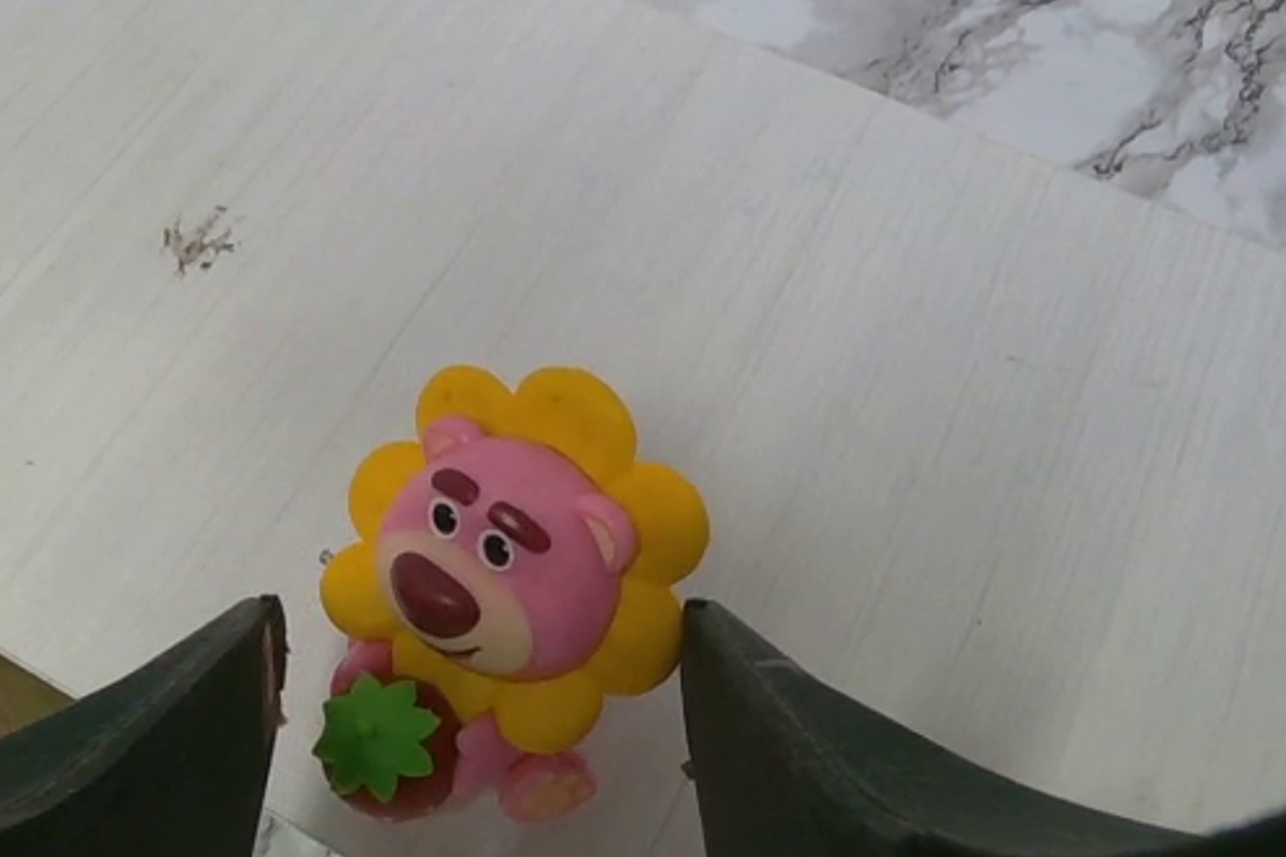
### How much is the width of the sunflower toy at column 502, row 596, in inches? Reply in plain English.
Width-wise, the sunflower toy at column 502, row 596 comes in at 2.0 inches.

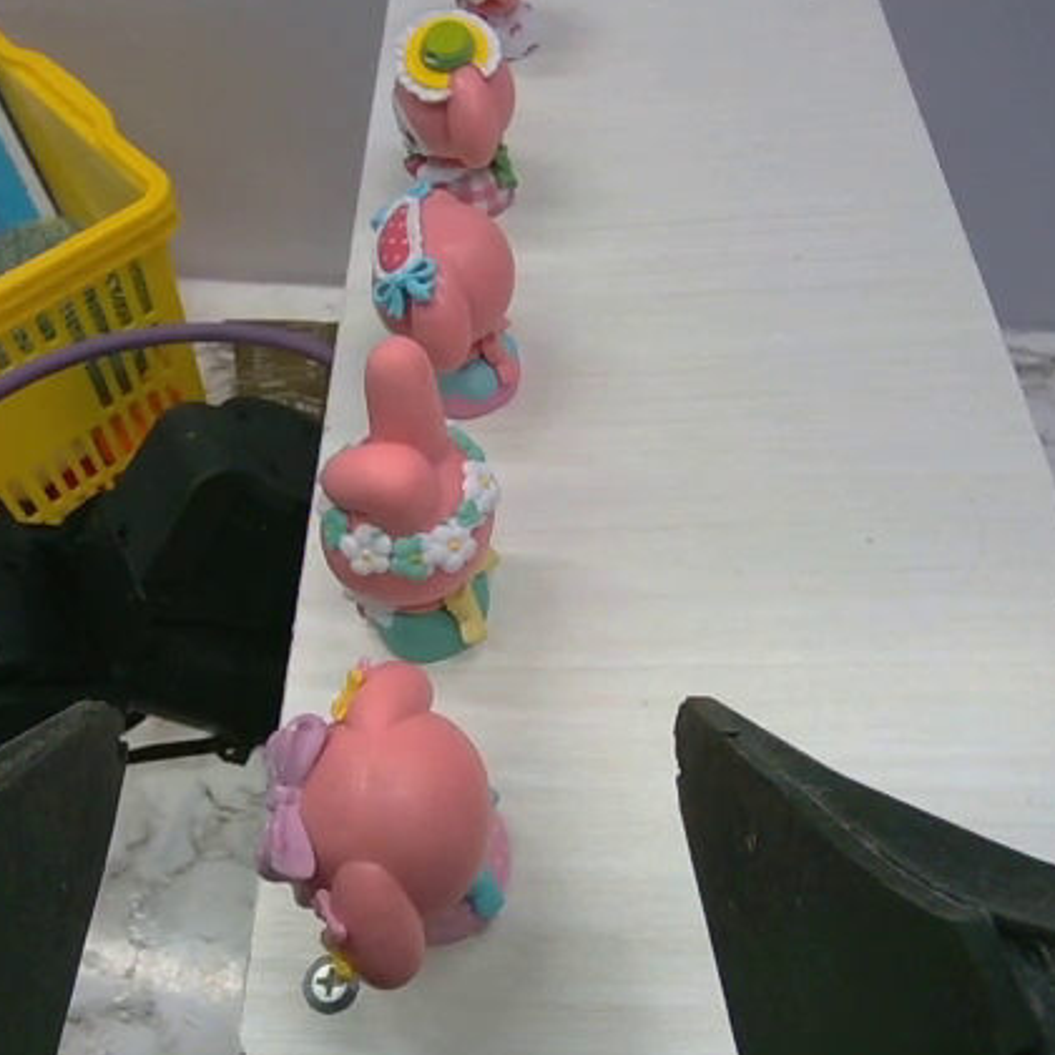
### How much is the width of the pink bear toy at column 385, row 830, in inches? Reply in plain English.
Width-wise, the pink bear toy at column 385, row 830 comes in at 1.6 inches.

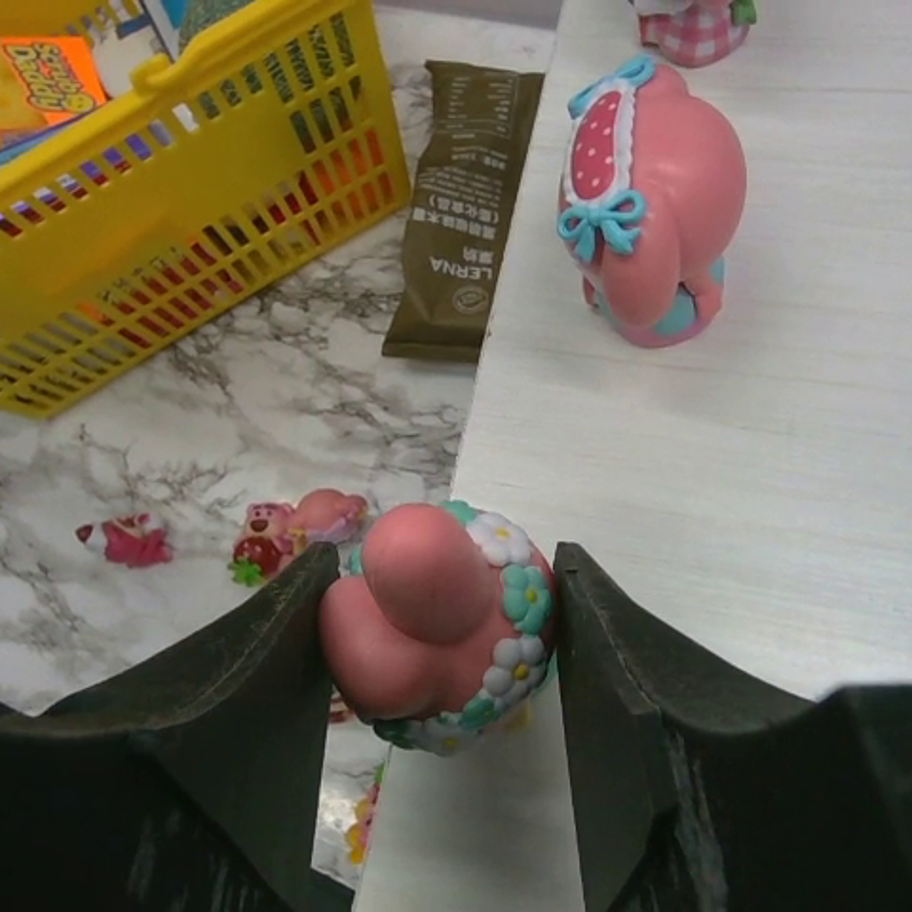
### How much is the width of the flowery pink toy at column 652, row 194, in inches? Reply in plain English.
Width-wise, the flowery pink toy at column 652, row 194 comes in at 1.5 inches.

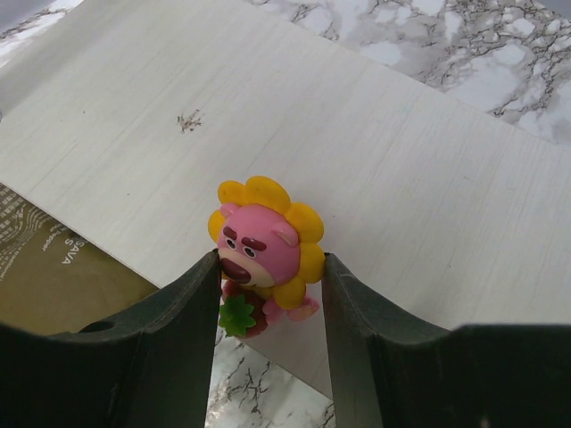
### How much is the width of the strawberry-topped bear at column 266, row 235, in inches? Reply in plain English.
Width-wise, the strawberry-topped bear at column 266, row 235 comes in at 1.5 inches.

